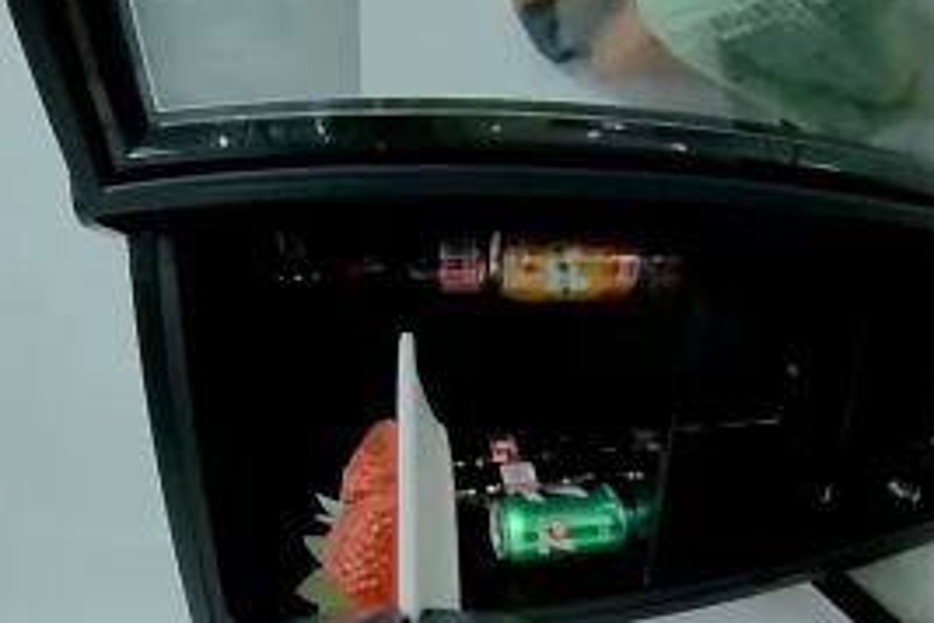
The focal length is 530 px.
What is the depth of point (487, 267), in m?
0.464
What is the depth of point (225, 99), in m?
0.245
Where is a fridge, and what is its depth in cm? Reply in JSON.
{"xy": [750, 180], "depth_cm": 28.6}
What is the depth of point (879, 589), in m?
0.733
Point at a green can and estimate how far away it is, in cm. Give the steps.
Position in the image: (564, 523)
Edges: (490, 531), (629, 516)
Apparent size = √((629 − 490)² + (531 − 516)²) = 140 px
Actual size ≈ 12.7 cm
Depth = focal length × actual size ÷ apparent size = 530 × 12.7 ÷ 140 = 48.1 cm
